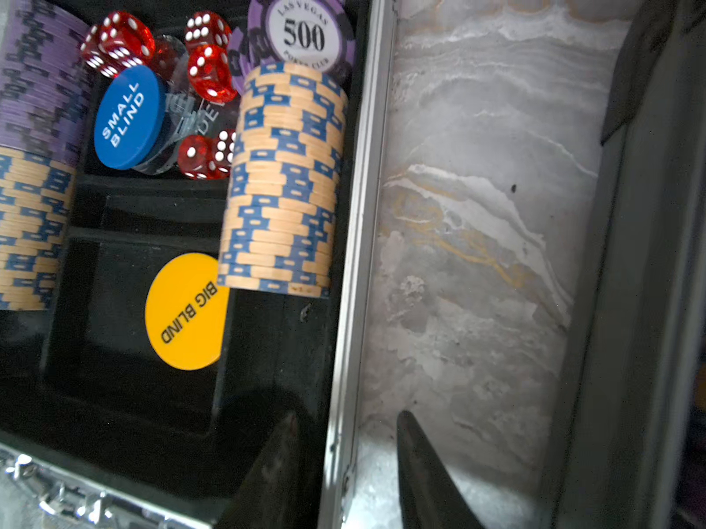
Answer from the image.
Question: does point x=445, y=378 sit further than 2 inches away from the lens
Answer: Yes

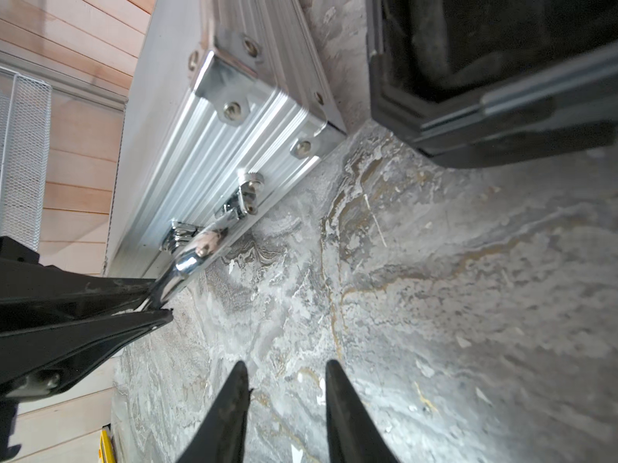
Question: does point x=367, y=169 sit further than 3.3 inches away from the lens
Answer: Yes

